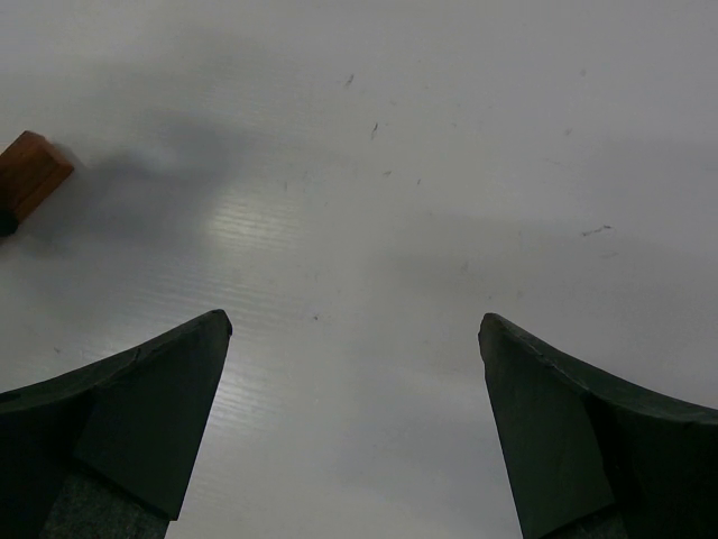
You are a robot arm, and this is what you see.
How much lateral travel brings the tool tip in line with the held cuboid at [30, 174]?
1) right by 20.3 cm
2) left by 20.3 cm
2
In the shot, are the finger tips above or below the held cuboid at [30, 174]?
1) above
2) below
2
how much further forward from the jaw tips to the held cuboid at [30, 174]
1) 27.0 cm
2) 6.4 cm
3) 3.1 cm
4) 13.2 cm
4
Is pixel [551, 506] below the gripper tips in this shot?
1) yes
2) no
1
